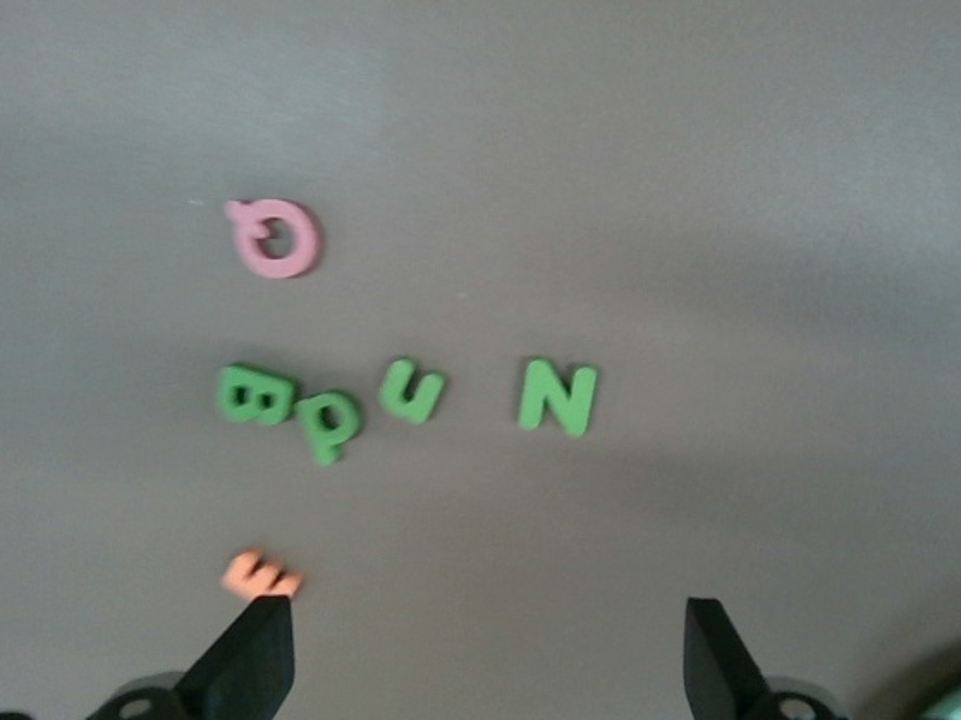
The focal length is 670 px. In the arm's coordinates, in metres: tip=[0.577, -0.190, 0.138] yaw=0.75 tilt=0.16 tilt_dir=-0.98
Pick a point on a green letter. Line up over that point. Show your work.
Green letter: at (545, 392)
Where the gripper would land: (515, 440)
Gap right in the image ≈ 0.014 m
Gap up in the image ≈ 0.024 m
Image right, in the arm's axes = (cos(yaw), sin(yaw)) = (cos(0.75), sin(0.75)) = (0.732, 0.682)
Image up, in the arm's axes = (-sin(yaw), cos(yaw)) = (-0.682, 0.732)
Move = gap right × image right + gap up × image up = 0.014 × (0.732, 0.682) + 0.024 × (-0.682, 0.732) = (-0.006, 0.027) m
Goal = tip + move = (0.577, -0.190) + (-0.006, 0.027) = (0.571, -0.163) m
Distance to move = √((-0.006)² + 0.027²) = 0.028 m
Already lined up (within 0.02 m)? 0.028 ≥ 0.02, so no
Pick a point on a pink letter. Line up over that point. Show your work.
Pink letter: at (251, 217)
Where the gripper would land: (515, 440)
Gap right in the image ≈ -0.107 m
Gap up in the image ≈ 0.101 m
Image right, in the arm's axes = (cos(yaw), sin(yaw)) = (cos(0.75), sin(0.75)) = (0.732, 0.682)
Image up, in the arm's axes = (-sin(yaw), cos(yaw)) = (-0.682, 0.732)
Move = gap right × image right + gap up × image up = -0.107 × (0.732, 0.682) + 0.101 × (-0.682, 0.732) = (-0.147, 0.001) m
Goal = tip + move = (0.577, -0.190) + (-0.147, 0.001) = (0.430, -0.189) m
Distance to move = √((-0.147)² + 0.001²) = 0.147 m
Already lined up (within 0.02 m)? 0.147 ≥ 0.02, so no
